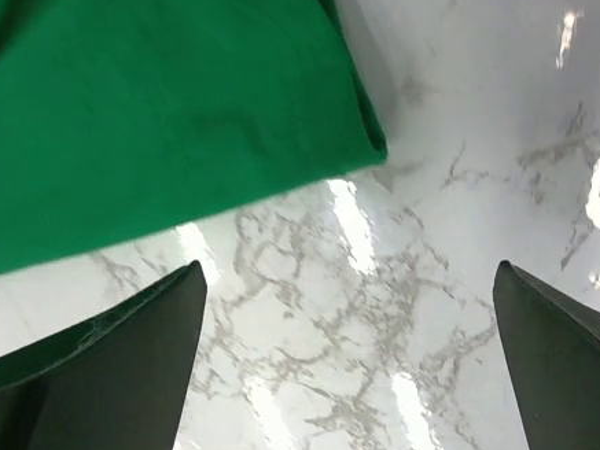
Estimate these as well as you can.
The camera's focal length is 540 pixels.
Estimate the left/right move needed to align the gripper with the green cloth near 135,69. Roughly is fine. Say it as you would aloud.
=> Seven centimetres to the left.
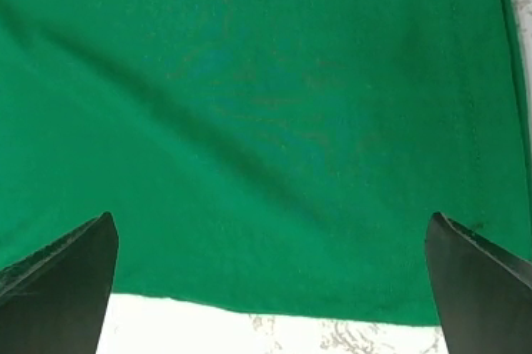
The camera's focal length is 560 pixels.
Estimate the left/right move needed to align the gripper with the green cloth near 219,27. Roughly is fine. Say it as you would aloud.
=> Two centimetres to the left.
